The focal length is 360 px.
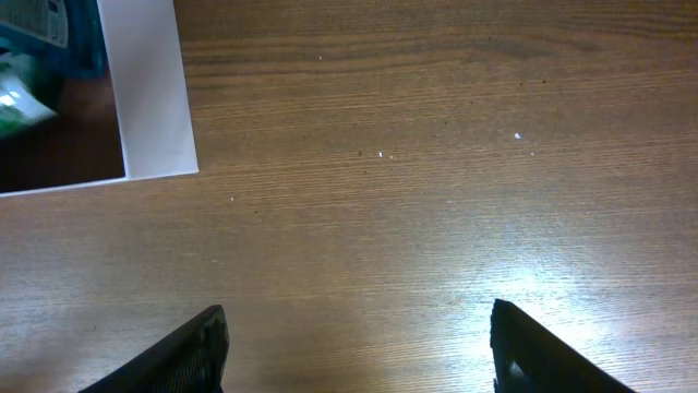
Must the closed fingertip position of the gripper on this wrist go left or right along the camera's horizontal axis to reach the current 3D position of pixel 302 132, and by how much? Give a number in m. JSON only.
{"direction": "left", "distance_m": 0.034}

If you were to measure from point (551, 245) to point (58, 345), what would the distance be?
42.8 cm

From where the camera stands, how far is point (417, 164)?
28.2 cm

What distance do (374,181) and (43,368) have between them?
1.085 feet

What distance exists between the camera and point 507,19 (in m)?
0.27

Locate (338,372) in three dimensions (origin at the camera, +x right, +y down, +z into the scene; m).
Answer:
(-0.006, 0.153, 0.305)

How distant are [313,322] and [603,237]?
25.0 centimetres

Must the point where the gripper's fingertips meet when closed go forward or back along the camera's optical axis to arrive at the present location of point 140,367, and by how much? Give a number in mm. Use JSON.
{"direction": "back", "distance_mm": 32}

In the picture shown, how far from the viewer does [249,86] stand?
0.906 ft

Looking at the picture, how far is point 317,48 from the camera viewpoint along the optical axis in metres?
0.27

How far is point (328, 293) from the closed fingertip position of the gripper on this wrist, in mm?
207

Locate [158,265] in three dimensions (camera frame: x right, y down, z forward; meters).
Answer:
(-0.156, 0.059, 0.294)

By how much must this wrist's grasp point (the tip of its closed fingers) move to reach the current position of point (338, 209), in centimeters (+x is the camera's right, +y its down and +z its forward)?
(-0.6, -2.4, 19.2)

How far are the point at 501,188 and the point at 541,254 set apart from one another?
6.6 cm

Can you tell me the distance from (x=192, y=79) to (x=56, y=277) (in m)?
0.20

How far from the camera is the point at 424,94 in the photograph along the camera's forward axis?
27.5cm

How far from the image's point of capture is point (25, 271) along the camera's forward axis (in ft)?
0.97

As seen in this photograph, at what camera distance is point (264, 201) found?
0.29m

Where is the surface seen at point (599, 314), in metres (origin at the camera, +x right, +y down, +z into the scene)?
(0.214, 0.101, 0.296)

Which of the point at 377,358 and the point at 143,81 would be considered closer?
the point at 143,81

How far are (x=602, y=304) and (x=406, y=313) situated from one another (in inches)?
6.50

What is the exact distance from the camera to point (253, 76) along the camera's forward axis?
275mm

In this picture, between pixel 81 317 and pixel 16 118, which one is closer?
pixel 16 118

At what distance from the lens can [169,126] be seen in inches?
10.88
